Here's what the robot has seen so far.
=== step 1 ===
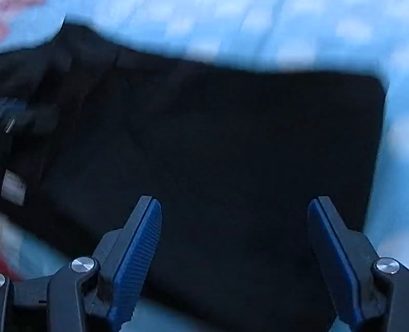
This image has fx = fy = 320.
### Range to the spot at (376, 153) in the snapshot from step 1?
15.1cm

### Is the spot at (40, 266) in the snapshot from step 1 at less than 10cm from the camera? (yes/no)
No

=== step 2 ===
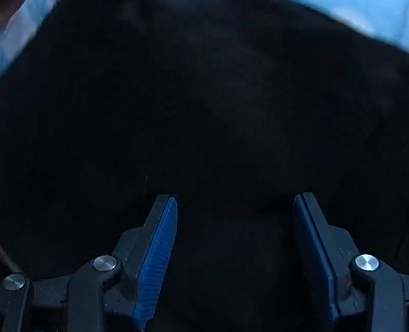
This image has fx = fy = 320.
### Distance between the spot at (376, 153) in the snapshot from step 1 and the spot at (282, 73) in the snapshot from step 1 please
8.8cm

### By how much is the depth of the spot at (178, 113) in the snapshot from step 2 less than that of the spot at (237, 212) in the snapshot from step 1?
3.4cm

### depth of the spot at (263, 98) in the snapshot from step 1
19.8cm

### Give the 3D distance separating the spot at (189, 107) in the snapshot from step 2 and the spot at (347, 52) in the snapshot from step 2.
7.4cm

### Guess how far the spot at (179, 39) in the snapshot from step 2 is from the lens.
13.1cm

